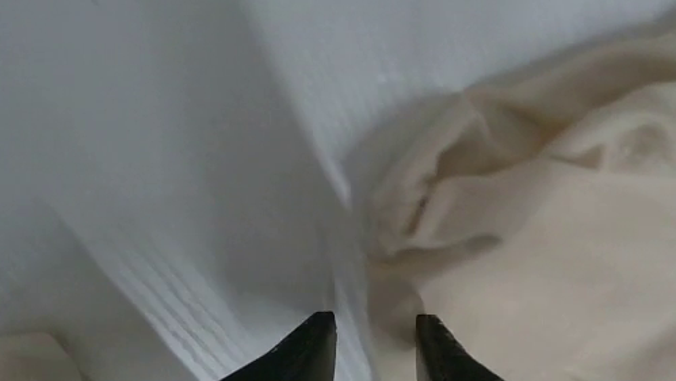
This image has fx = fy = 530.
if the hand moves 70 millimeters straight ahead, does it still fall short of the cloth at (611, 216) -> no
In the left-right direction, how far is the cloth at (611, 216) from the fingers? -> For the cloth at (611, 216): 6.8 centimeters right.
